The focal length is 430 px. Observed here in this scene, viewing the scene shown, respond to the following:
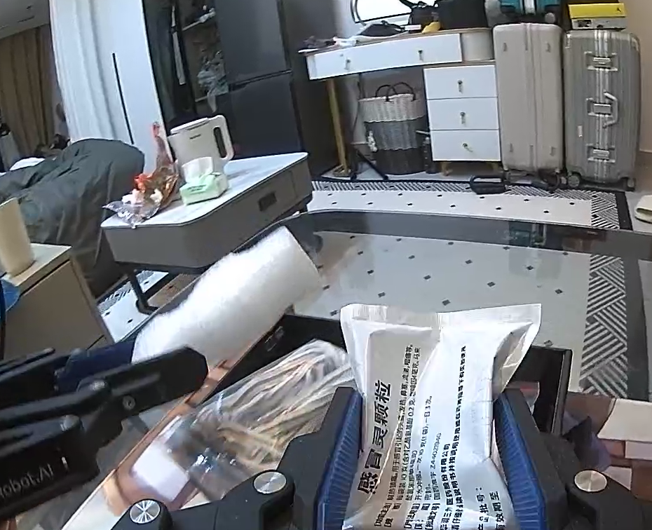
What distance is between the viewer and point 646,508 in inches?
2.17

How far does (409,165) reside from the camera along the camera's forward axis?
7.246ft

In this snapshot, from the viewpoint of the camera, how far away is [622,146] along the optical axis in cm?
148.6

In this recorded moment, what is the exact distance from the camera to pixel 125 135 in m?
3.243

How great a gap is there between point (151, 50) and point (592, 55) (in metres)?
2.849

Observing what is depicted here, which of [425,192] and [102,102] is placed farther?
[102,102]

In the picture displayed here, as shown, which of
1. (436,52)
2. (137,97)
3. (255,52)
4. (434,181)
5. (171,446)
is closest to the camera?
(171,446)

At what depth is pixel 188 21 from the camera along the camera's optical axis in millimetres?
2524

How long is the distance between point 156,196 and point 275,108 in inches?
49.28

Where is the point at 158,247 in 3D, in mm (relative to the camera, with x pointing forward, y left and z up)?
(1247, 518, 58)

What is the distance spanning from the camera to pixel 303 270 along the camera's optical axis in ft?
0.564

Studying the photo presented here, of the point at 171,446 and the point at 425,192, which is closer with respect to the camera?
the point at 171,446

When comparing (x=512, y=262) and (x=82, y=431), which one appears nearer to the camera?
(x=82, y=431)

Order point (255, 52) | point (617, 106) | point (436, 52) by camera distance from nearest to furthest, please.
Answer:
point (617, 106)
point (436, 52)
point (255, 52)

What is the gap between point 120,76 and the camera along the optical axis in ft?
9.789

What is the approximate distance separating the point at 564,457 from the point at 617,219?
1666 millimetres

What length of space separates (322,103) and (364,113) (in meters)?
0.297

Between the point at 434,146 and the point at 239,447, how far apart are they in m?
2.063

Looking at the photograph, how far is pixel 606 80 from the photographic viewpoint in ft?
4.574

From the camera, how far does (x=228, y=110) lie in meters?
2.609

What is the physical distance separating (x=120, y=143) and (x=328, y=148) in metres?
1.216

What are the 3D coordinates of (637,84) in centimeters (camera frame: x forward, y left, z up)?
(133.3, -123.5, 80.1)

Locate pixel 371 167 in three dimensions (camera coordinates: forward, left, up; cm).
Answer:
(246.1, -24.9, 56.5)
